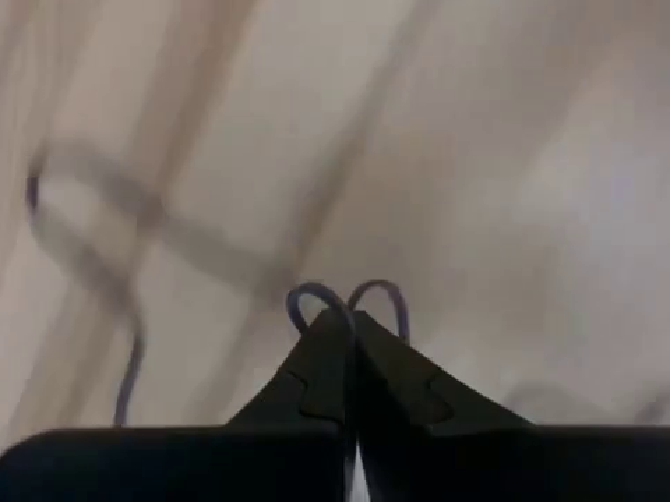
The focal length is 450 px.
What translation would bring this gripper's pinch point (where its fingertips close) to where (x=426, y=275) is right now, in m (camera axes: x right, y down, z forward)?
(0.025, -0.012, 0.028)

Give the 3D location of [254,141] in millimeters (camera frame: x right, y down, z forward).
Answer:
(-24, -33, 135)

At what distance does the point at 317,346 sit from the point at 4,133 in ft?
0.427

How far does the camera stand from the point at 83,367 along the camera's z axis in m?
0.148

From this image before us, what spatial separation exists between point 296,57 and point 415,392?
0.335 feet

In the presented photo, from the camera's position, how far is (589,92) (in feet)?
0.421

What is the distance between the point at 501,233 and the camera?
5.30 inches

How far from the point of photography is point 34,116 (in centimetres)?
13.7

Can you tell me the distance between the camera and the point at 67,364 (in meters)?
0.148

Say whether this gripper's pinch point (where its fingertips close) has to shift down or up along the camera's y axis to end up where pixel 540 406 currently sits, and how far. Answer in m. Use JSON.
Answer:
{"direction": "down", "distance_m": 0.028}

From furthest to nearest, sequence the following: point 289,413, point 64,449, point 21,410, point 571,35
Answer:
point 21,410 > point 571,35 > point 289,413 > point 64,449

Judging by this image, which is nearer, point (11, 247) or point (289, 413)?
point (289, 413)

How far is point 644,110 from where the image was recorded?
0.420 ft

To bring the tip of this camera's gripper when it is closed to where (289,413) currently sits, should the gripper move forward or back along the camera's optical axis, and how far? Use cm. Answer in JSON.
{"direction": "back", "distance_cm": 4.9}

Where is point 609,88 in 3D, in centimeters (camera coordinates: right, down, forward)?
(7.4, -4.4, 12.8)

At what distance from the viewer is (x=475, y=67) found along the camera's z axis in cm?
12.9

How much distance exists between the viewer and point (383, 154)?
13.3 centimetres

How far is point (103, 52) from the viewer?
13.3 cm

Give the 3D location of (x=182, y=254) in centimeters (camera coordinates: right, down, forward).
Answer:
(-4.9, 0.1, 14.1)

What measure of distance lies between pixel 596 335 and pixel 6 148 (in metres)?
0.193

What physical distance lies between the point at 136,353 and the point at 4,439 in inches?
2.51

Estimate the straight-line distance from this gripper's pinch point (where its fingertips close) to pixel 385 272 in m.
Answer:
0.034

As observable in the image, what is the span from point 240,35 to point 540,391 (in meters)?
0.139

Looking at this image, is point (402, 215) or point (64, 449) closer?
point (64, 449)

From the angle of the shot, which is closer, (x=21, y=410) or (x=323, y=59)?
(x=323, y=59)

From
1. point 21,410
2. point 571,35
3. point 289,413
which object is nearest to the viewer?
point 289,413
